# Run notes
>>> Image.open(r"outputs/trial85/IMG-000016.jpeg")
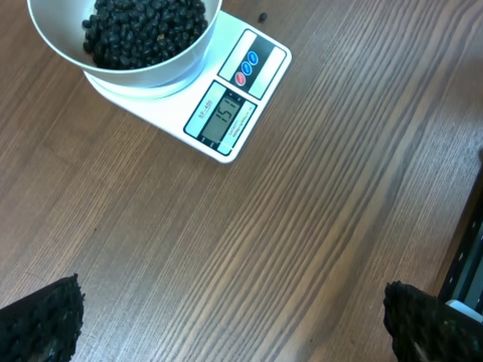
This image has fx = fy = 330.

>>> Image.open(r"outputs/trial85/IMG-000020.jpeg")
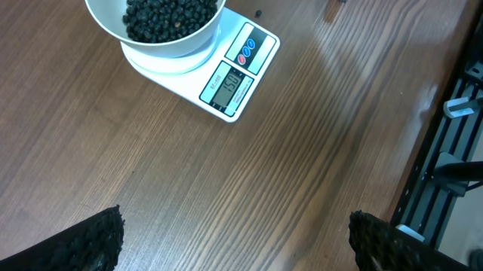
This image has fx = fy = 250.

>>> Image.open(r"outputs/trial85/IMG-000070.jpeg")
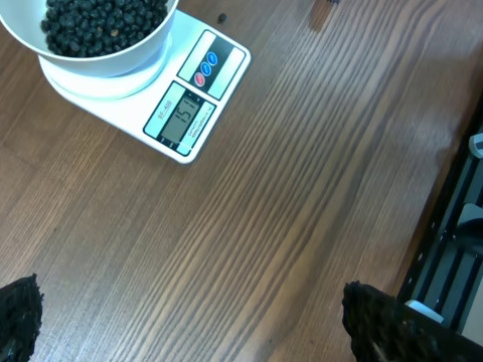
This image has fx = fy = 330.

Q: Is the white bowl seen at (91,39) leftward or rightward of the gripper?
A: For the white bowl seen at (91,39), it's left.
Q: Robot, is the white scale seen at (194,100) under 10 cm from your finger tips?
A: no
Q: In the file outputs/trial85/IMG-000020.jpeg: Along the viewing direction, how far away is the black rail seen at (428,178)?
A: I'd say 34.4 cm.
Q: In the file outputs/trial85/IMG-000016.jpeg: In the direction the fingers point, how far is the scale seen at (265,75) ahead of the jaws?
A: Approx. 30.5 cm.
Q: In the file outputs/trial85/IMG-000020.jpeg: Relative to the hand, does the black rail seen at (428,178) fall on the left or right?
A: From what I can see, right.
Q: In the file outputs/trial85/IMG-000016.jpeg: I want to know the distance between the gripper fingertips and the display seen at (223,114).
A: Estimated at 27.5 cm.
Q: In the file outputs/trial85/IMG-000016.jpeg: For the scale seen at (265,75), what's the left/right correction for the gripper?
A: Maybe 2.5 cm right.
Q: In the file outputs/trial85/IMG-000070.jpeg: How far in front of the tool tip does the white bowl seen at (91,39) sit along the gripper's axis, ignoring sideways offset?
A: About 27.2 cm along the axis.
